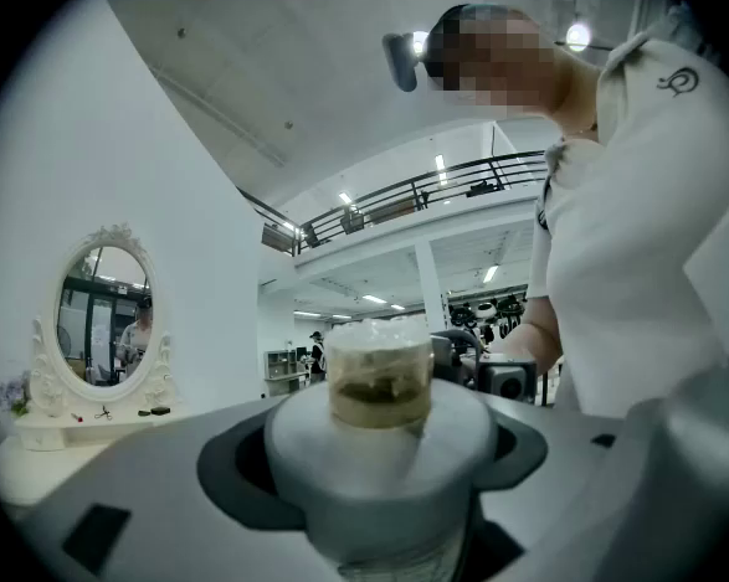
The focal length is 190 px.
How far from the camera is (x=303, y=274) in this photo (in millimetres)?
3504

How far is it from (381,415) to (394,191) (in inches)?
156.71

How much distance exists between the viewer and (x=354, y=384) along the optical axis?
7.0 cm

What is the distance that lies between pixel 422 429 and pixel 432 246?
9.585 feet

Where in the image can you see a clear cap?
(381, 376)

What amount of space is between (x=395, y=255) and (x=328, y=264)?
1.18 m

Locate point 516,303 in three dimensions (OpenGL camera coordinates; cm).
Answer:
(194.1, -14.4, -198.7)

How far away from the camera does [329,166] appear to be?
3723 mm

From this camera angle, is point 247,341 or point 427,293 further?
point 427,293

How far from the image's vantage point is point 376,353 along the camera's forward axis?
0.226 feet

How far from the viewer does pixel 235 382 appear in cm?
83.2

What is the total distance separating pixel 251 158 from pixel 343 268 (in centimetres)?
325.7

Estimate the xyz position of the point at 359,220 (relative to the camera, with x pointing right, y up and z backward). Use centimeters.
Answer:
(-10.5, 139.7, -357.8)

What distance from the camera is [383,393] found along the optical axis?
0.220 feet

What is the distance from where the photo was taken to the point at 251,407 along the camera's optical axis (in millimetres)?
73

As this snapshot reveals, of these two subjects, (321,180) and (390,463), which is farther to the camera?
(321,180)

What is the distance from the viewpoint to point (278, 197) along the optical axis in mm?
4269

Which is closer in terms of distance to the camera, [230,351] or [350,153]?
[230,351]
